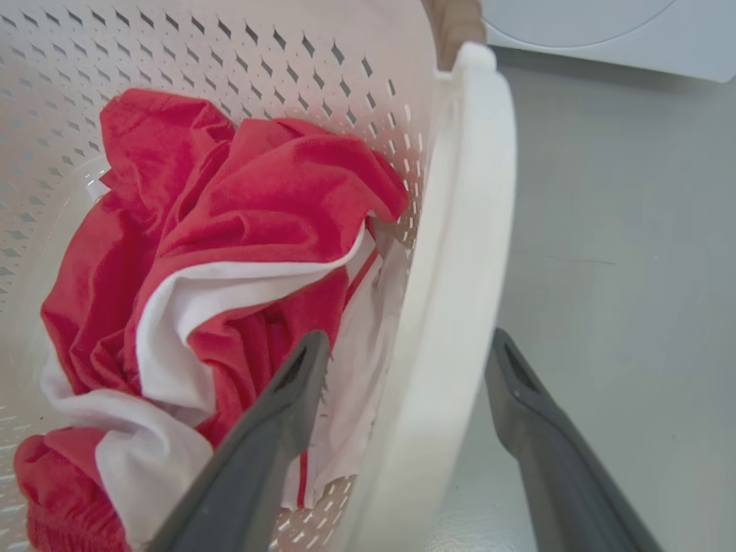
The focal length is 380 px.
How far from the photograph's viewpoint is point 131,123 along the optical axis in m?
0.209

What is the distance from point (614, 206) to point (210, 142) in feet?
0.725

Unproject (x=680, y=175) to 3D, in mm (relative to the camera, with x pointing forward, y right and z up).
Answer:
(208, 183, 60)

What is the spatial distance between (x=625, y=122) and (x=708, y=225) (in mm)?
78

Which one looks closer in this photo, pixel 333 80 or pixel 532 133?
pixel 333 80

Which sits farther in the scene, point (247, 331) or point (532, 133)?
point (532, 133)

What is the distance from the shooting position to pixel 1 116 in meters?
0.208

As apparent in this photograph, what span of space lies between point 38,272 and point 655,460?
36.2cm

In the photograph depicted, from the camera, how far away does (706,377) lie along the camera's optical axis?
177 mm

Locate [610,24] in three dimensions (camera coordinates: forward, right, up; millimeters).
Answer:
(207, 136, 142)

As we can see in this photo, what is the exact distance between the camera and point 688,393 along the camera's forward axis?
6.97 inches

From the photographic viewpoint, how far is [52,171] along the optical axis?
0.768ft

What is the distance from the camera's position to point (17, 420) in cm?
20.3

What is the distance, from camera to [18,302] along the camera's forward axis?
0.745 feet

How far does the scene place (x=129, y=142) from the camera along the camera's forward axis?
20.7 centimetres

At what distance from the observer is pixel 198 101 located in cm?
20.2

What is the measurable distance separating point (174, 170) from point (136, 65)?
54 millimetres

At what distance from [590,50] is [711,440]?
0.231 metres

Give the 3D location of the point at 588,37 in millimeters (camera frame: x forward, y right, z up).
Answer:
(218, 129, 141)

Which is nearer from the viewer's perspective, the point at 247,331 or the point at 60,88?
the point at 247,331

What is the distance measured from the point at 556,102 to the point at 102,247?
264mm
